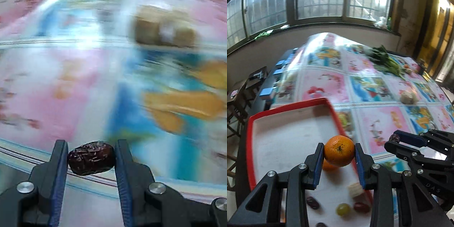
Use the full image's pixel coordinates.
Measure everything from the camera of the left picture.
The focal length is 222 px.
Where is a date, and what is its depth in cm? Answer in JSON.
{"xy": [91, 158], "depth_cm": 11.3}
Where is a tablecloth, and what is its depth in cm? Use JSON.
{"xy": [200, 70], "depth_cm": 18.7}
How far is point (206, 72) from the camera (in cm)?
18.4
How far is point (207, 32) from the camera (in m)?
0.214
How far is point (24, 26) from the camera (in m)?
0.322
